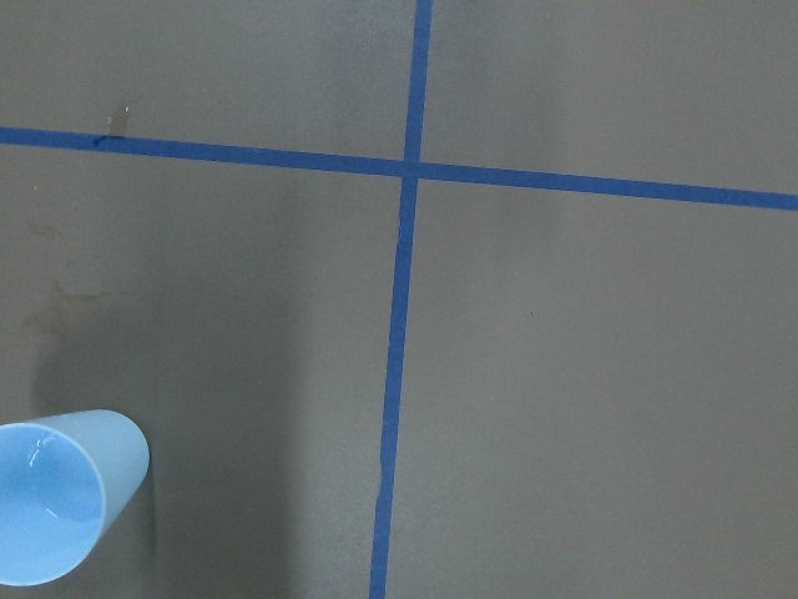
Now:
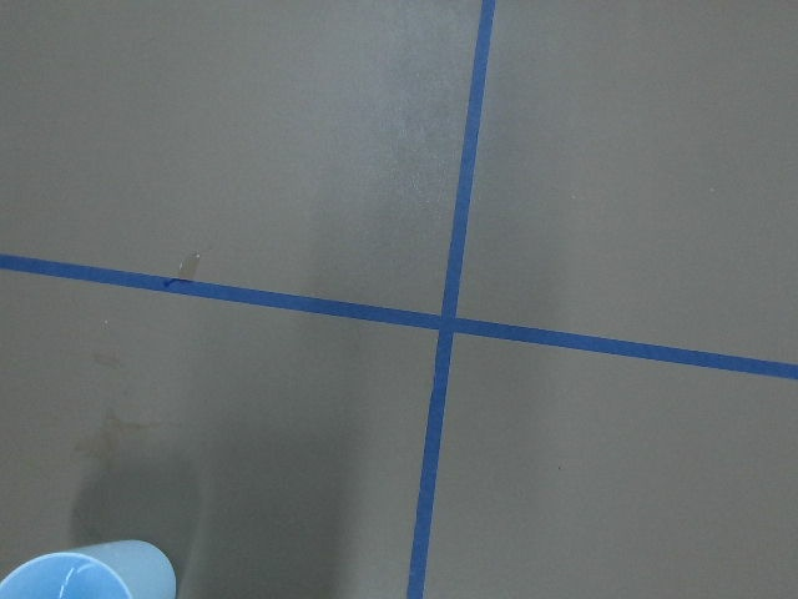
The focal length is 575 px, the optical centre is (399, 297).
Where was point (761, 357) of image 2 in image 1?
[747, 189]
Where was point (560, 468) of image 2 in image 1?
[533, 315]
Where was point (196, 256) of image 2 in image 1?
[125, 108]
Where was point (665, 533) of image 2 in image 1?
[639, 372]
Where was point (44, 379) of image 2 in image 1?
out of view
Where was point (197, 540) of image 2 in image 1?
[164, 407]
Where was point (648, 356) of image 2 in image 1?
[628, 193]
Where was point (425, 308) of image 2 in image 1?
[386, 154]
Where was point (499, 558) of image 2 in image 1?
[472, 405]
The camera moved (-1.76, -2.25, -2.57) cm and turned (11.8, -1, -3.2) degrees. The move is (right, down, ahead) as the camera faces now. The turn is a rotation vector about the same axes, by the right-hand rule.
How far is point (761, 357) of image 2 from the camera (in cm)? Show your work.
Same point in image 1: (747, 189)
Lens distortion: small
Without the rotation = (747, 189) rotated by (-11.8, 1, 3.2) degrees = (758, 328)
Disparity in y = 328 − 357 = -29 px
Pixels from centre = 328 − 297 = 31 px
Depth = (focal length × move down − pixels from centre × move ahead) ÷ disparity = (575 × (-2.25) − 31 × (-2.57)) ÷ (-29) = (-1293.75 − (-79.67)) ÷ (-29) = -1214.08 ÷ (-29) = 41.9 cm
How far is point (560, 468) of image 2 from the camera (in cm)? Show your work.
Same point in image 1: (533, 315)
Lens distortion: small
Without the rotation = (533, 315) rotated by (-11.8, 1, 3.2) degrees = (543, 444)
Disparity in y = 444 − 468 = -24 px
Pixels from centre = 444 − 297 = 147 px
Depth = (focal length × move down − pixels from centre × move ahead) ÷ disparity = (575 × (-2.25) − 147 × (-2.57)) ÷ (-24) = (-1293.75 − (-377.79)) ÷ (-24) = -915.96 ÷ (-24) = 38.2 cm
